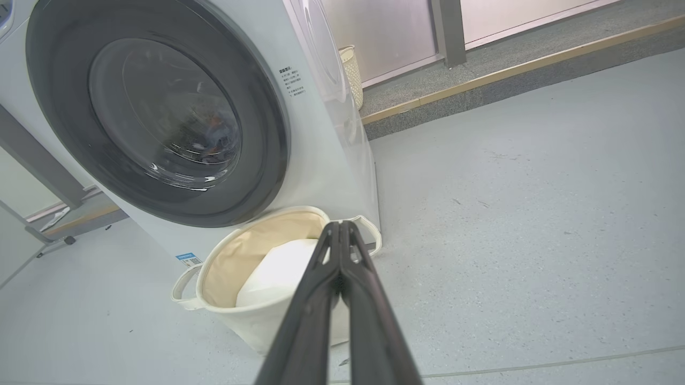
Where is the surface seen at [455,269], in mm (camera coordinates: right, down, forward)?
(246, 168, 564)

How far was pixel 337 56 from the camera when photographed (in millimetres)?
739

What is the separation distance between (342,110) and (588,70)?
1.019 m

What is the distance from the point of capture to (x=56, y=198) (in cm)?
178.1

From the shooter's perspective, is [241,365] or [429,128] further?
[429,128]

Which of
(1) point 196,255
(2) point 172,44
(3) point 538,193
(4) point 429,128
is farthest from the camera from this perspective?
(4) point 429,128

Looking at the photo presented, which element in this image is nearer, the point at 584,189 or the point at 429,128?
the point at 584,189

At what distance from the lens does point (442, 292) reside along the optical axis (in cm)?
53.4

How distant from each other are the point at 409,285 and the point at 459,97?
2.687 ft

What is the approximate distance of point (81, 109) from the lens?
490mm

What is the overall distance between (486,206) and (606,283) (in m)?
0.275

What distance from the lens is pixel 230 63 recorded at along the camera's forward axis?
0.402 m

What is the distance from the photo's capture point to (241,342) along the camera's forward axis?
61.5 centimetres

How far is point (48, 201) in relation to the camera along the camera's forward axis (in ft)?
5.977

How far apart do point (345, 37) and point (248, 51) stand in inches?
38.23

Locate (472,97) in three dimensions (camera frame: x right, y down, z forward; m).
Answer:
(0.523, -0.372, 1.046)

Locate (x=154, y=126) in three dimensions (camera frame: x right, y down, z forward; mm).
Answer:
(-424, -146, 592)

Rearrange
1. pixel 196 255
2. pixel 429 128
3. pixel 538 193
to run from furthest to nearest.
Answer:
pixel 429 128
pixel 196 255
pixel 538 193

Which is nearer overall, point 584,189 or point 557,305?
point 557,305

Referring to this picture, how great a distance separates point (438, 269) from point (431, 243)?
0.078 metres

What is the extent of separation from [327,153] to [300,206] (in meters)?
0.148

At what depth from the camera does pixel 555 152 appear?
28.28 inches

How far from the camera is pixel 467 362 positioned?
42.6cm
